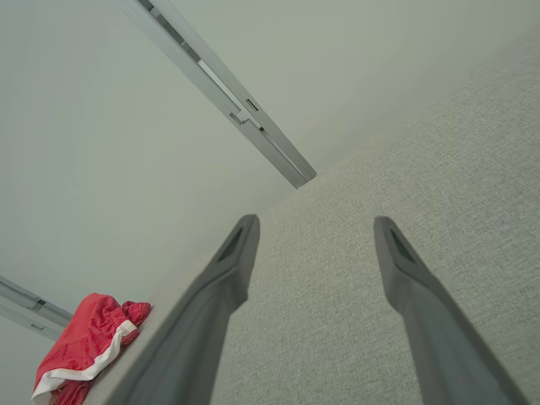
In terms of distance to the camera, which is greater: point (228, 356) or point (306, 112)? Use a full sentence.
Of point (228, 356) and point (306, 112), the more remote from the camera is point (306, 112).

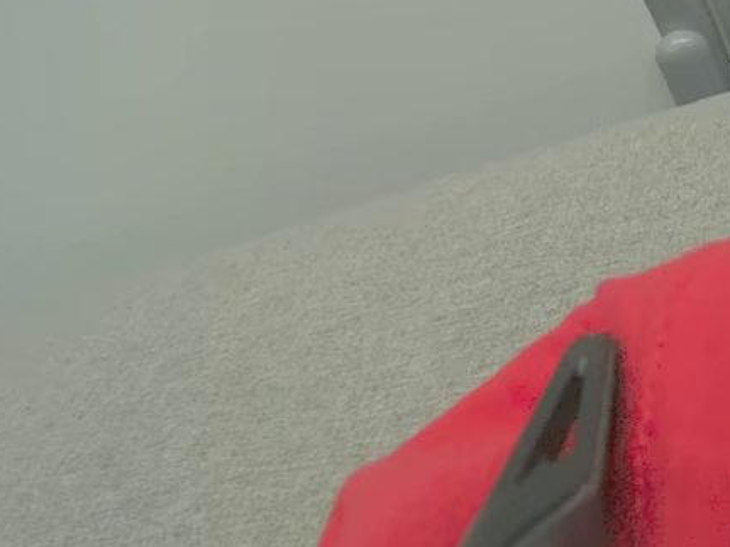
In terms of distance to the camera, which is greater: point (478, 43) or point (671, 356)? Use a full sentence.
Of point (478, 43) and point (671, 356), the more remote from the camera is point (478, 43).

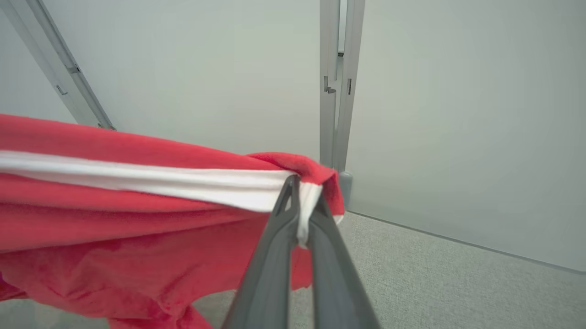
In terms of distance to the camera, which is greater: point (159, 109) or point (398, 40)? Use a full sentence.
Of point (159, 109) and point (398, 40), the more remote from the camera is point (159, 109).

